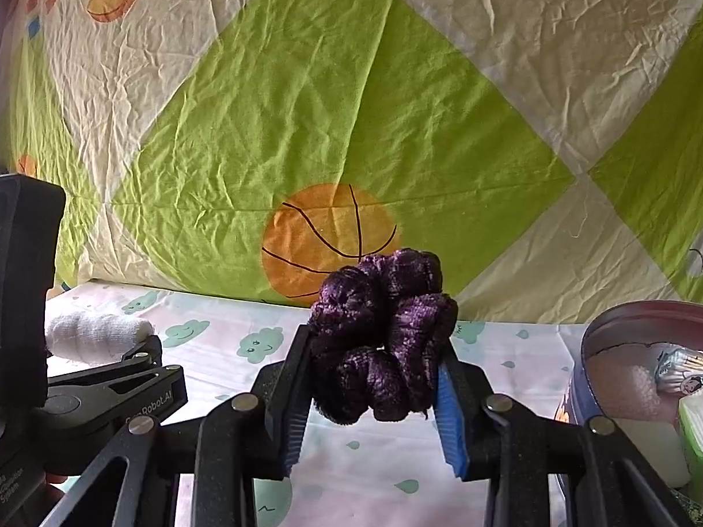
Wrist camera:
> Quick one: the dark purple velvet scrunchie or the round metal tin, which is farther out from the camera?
the round metal tin
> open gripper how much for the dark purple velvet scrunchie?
about 0.045 m
